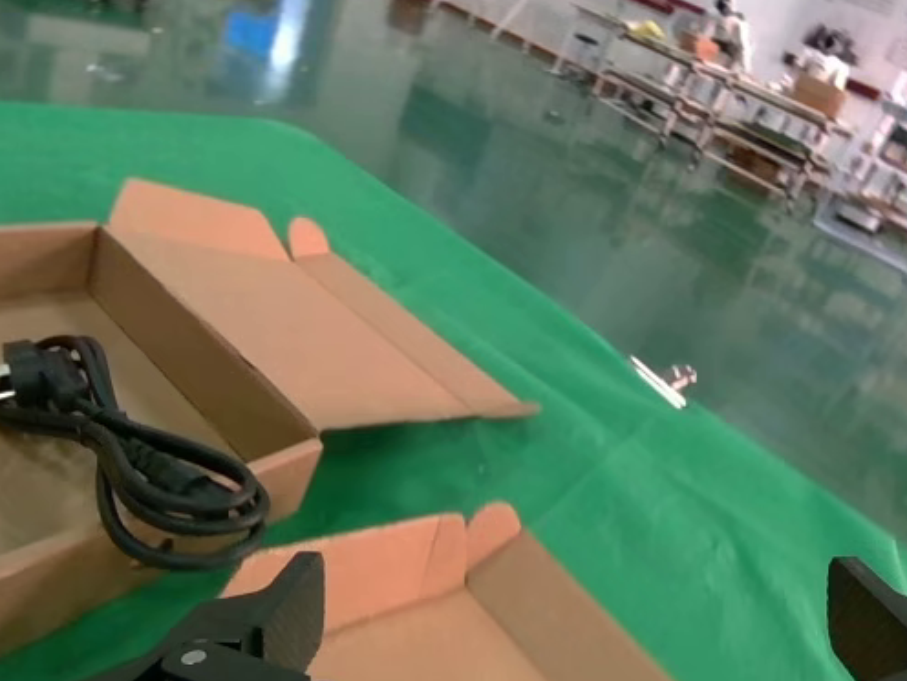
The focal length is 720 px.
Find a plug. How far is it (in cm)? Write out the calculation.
Pixel: (44, 378)
Edge pixels: (25, 405), (28, 341)
Size in the image = sqrt((28 - 25)**2 + (405 - 341)**2) = 64 px
True size ~ 3.4 cm
Depth = focal length * true size / size in the image = 720 * 3.4 / 64 = 38.2 cm
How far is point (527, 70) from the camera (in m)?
5.80
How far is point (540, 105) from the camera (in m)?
5.00
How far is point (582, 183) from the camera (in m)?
3.79
